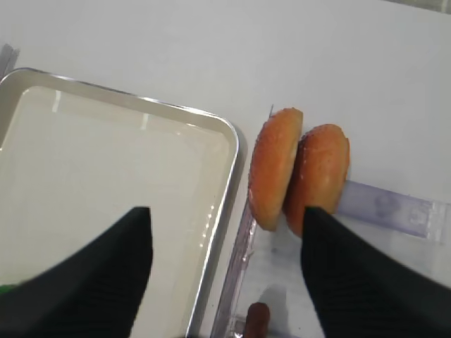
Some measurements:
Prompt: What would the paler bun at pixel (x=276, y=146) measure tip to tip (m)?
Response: 0.084 metres end to end.

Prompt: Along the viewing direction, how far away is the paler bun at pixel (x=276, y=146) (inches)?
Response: Looks like 8.9 inches.

